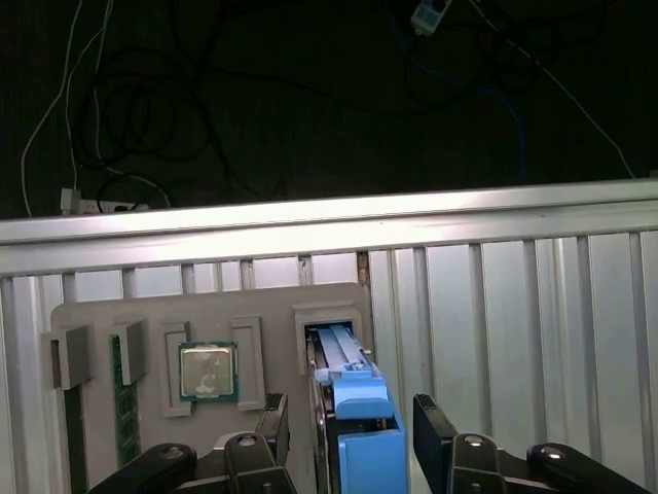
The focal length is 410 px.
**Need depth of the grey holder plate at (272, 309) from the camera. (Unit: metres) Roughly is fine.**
0.27m.

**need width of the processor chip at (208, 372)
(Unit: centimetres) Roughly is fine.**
4cm.

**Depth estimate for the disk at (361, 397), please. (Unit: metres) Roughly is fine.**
0.13m.

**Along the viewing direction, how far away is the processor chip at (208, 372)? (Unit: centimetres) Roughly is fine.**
25cm.

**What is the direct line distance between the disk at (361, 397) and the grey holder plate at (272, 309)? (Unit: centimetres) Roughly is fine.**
15cm.

